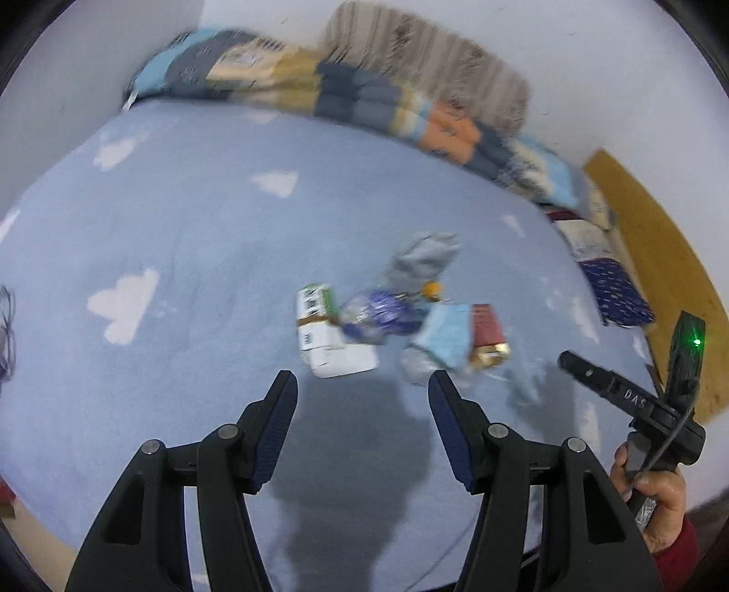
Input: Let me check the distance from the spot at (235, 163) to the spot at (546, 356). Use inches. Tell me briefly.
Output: About 24.7 inches, straight-line.
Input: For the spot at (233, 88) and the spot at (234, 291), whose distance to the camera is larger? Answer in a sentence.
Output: The spot at (233, 88) sits farther back.
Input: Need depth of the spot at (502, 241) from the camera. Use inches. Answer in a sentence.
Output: It's 22.0 inches away.
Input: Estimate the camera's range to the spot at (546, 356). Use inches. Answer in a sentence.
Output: The camera is 15.5 inches from the spot at (546, 356).
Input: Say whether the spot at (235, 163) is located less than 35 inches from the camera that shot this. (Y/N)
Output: Y
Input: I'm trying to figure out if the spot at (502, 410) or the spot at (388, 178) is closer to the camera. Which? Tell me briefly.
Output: Looks like the spot at (502, 410).
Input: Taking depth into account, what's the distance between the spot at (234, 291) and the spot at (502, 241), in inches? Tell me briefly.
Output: roughly 21.4 inches
